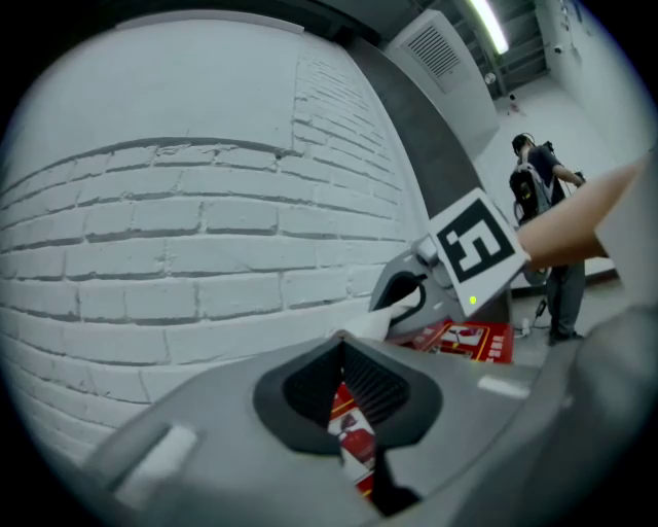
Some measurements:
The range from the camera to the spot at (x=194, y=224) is 18.2 cm.
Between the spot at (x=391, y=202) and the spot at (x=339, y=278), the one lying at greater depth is the spot at (x=391, y=202).
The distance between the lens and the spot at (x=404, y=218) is 45.8 cm.
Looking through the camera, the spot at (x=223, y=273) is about 19.6 cm away.
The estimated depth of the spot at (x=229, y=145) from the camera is 22.0 cm.
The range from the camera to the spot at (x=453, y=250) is 11.1 cm.
